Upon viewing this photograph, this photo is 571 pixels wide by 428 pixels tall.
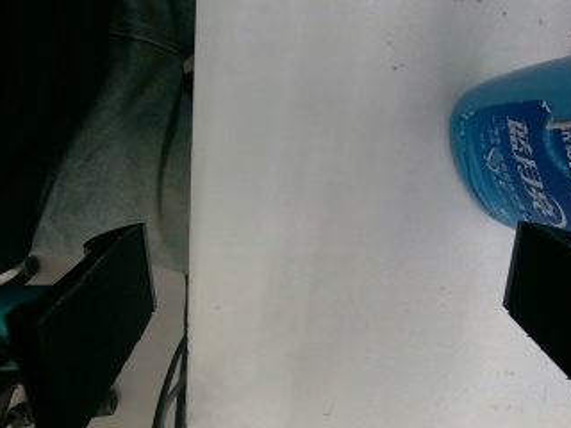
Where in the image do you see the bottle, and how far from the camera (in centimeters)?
[566, 148], 14.0 centimeters

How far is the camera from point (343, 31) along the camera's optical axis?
230 mm

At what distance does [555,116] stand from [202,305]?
0.215 m

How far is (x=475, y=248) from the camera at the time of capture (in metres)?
0.248

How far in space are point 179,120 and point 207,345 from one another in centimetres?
22.7

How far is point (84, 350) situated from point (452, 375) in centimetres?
25.8

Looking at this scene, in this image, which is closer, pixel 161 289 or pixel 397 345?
pixel 397 345

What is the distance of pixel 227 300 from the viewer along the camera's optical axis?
0.839 feet

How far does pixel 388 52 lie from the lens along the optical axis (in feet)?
0.759

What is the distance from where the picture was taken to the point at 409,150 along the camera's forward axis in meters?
0.240

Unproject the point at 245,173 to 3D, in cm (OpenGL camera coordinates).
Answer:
(-2.5, 2.5, -24.3)

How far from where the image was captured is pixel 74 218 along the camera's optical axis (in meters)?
0.353

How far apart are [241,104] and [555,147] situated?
16.4 centimetres

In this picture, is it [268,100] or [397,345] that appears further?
[397,345]

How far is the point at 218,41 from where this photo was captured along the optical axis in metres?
0.232

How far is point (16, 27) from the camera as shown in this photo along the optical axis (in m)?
0.261

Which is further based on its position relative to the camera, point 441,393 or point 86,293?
point 441,393

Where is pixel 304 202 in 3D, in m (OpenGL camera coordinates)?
(0.012, 0.007, -0.245)
